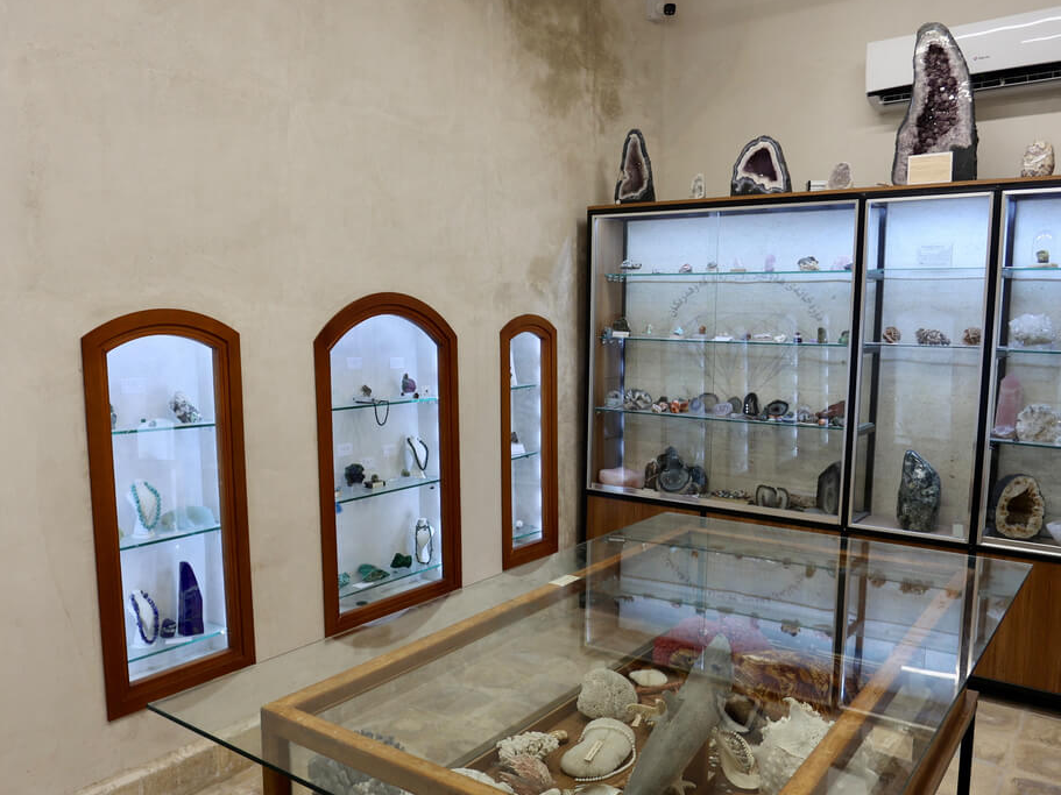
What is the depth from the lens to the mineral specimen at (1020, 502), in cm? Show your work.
Edges: (1017, 473), (1017, 539)
True size across the view ≈ 31.4 cm
Apparent size = 539 - 473 = 66 px
Focal length ≈ 920 px
Distance = focal length * true size / apparent size = 920 * 31.4 / 66 = 437.7 cm
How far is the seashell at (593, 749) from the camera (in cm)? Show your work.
Edges: (561, 755), (633, 755)
True size across the view ≈ 14.1 cm
Apparent size = 633 - 561 = 72 px
Distance = focal length * true size / apparent size = 920 * 14.1 / 72 = 180.2 cm
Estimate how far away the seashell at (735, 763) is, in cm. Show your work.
Edges: (735, 731), (735, 787)
True size across the view ≈ 10.8 cm
Apparent size = 787 - 731 = 56 px
Distance = focal length * true size / apparent size = 920 * 10.8 / 56 = 177.4 cm
